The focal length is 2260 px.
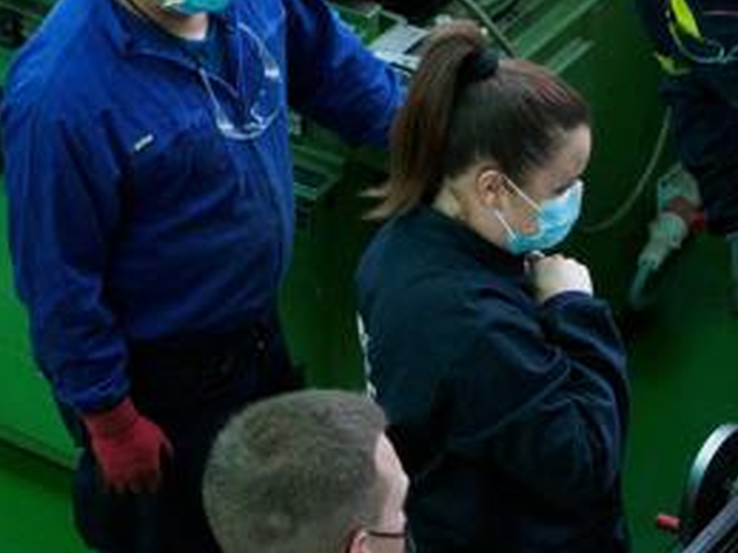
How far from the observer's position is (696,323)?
408cm

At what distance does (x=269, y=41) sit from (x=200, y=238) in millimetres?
267

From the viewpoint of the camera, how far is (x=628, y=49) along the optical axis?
3715 mm

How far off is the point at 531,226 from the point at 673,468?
1449 mm

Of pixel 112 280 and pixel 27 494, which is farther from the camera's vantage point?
pixel 27 494

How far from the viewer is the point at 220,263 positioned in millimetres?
2834

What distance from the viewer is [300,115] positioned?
3.25 meters

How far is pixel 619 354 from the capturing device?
246 centimetres

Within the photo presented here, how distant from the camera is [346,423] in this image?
181cm

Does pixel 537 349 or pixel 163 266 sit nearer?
pixel 537 349

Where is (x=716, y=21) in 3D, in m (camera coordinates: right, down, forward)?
(0.44, -0.32, 2.84)

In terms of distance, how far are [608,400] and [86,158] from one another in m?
0.71

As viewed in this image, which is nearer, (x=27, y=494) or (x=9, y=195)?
(x=9, y=195)

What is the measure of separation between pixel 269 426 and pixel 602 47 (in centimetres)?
195

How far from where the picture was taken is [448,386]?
7.59 ft

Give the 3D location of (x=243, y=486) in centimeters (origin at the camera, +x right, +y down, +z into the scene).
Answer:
(-10, 16, 177)

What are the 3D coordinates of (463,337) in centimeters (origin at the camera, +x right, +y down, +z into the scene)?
(10, 6, 230)

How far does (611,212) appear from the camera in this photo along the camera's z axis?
12.6 ft

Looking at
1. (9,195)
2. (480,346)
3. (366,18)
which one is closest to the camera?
(480,346)

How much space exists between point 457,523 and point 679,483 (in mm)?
1339

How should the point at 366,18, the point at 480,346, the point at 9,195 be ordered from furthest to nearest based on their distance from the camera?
the point at 366,18 → the point at 9,195 → the point at 480,346

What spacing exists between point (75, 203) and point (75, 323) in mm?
156

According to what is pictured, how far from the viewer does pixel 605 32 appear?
3635mm
